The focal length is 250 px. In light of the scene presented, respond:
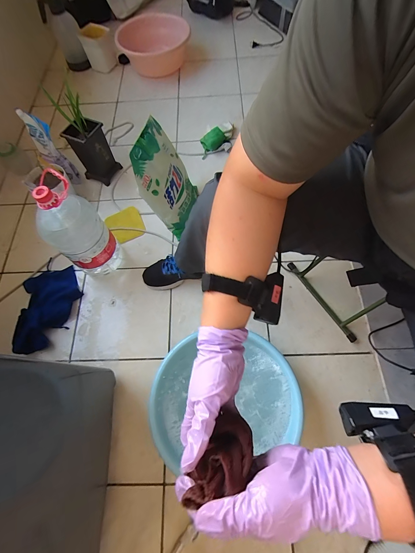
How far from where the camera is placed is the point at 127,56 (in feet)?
4.059

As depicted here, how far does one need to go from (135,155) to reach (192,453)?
2.349ft

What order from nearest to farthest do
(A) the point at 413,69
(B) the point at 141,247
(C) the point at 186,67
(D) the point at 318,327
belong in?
(A) the point at 413,69 → (D) the point at 318,327 → (B) the point at 141,247 → (C) the point at 186,67

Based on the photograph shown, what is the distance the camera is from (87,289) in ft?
2.816

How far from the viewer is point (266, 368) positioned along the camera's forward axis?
65.0 centimetres

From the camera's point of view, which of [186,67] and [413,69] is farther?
[186,67]

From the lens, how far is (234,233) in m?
0.299

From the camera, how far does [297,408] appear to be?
60.1cm

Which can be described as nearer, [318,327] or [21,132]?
[318,327]

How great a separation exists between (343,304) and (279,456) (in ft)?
2.074

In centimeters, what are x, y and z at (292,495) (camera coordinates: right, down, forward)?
(7.3, 18.8, 21.7)

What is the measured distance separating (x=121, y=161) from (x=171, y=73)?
60.7cm

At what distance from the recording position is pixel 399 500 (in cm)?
20.6

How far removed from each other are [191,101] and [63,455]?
1456mm

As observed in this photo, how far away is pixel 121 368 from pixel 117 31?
5.021ft

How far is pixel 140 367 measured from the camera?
2.432 ft

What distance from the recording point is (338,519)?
0.212 meters

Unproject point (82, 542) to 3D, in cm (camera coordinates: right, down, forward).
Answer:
(-28.9, 61.5, 58.2)

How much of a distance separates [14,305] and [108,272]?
1.021ft

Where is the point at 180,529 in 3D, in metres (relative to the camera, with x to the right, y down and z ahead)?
(-0.063, 0.596, 0.592)

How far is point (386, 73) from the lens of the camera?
0.579ft

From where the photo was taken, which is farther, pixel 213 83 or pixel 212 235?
pixel 213 83

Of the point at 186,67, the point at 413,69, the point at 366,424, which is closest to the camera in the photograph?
the point at 413,69
